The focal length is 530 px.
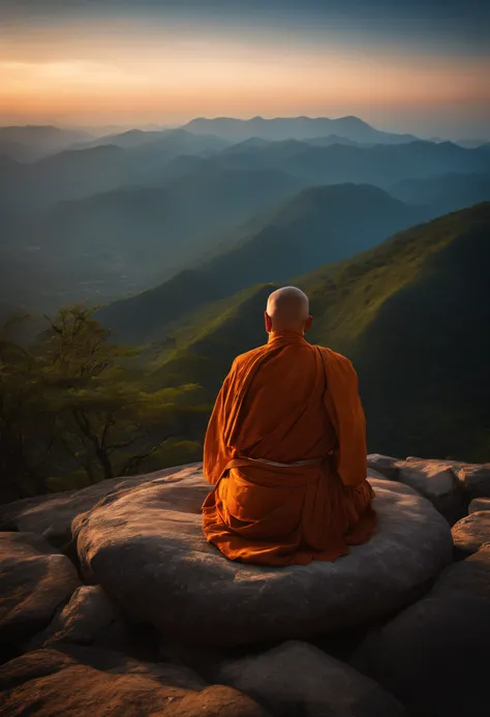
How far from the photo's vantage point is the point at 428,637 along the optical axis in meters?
4.30

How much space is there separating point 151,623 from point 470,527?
3686mm

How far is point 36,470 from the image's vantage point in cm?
1502

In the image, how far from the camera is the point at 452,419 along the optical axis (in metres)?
46.6

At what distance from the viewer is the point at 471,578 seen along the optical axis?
4.82 m

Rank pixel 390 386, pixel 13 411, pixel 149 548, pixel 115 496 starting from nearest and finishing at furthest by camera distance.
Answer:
pixel 149 548 < pixel 115 496 < pixel 13 411 < pixel 390 386

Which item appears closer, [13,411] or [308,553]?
[308,553]

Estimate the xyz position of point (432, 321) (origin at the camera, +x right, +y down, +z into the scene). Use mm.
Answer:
(21620, -4288, 60938)

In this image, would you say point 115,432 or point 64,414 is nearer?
point 64,414

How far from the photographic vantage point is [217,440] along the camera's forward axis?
5.65 m

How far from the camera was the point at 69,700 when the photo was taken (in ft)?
12.3

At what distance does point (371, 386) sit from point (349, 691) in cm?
4925

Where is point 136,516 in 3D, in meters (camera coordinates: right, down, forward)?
(-1.14, 1.67, 5.57)

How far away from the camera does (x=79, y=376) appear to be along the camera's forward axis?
1473cm

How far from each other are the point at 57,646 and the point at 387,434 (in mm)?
42972

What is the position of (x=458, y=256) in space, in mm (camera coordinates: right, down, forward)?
(28383, -13607, 70312)

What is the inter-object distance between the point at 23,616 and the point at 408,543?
3.63 meters

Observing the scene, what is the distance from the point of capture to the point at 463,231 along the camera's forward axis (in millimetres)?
73812

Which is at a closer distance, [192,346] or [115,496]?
[115,496]

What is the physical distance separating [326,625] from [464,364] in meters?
56.4

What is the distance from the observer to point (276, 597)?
428 centimetres

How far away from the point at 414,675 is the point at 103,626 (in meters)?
2.66

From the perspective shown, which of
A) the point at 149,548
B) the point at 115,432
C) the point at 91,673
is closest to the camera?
the point at 91,673
